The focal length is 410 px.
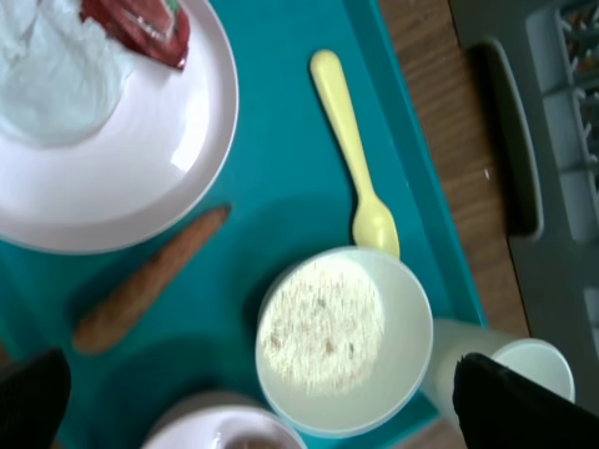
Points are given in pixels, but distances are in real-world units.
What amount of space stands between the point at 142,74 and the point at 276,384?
0.215 m

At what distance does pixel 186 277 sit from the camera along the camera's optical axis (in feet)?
0.875

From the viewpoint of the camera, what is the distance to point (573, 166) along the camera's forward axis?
0.282 meters

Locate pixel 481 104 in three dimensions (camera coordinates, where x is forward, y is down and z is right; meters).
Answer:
(0.328, -0.094, 0.140)

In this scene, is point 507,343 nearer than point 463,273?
Yes

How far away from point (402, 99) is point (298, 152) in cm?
8.2

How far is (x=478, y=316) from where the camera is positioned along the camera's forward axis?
0.323 m

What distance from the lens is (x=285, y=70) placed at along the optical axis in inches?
10.90

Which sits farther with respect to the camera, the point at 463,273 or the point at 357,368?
the point at 463,273

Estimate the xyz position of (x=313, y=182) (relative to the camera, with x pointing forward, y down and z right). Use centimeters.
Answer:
(28.9, -2.9, 0.9)

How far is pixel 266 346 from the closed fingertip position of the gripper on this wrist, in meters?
0.183

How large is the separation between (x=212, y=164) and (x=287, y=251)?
8.0 cm

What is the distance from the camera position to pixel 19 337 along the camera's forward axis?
0.760ft

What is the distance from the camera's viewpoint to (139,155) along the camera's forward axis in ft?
0.814

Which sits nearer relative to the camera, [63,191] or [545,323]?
[63,191]

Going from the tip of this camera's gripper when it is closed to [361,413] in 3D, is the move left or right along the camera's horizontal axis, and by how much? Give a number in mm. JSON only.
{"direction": "right", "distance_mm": 50}

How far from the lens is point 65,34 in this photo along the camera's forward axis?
228 millimetres

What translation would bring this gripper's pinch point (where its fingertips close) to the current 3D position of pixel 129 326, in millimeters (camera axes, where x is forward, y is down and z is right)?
(144, 28, -94)

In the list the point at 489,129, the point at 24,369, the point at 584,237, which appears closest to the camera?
the point at 24,369

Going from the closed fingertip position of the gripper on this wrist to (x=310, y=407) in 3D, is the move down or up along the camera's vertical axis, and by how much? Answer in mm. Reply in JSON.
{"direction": "down", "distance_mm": 87}

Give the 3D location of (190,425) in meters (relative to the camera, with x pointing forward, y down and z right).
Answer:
(0.262, 0.134, -0.073)

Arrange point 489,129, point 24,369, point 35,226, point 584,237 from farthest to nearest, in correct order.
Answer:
point 489,129, point 584,237, point 35,226, point 24,369

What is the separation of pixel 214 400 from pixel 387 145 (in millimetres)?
213

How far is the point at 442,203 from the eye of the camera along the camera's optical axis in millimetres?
308

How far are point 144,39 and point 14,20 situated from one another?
0.073m

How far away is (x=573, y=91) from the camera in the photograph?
0.875ft

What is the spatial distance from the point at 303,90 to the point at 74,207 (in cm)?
16.8
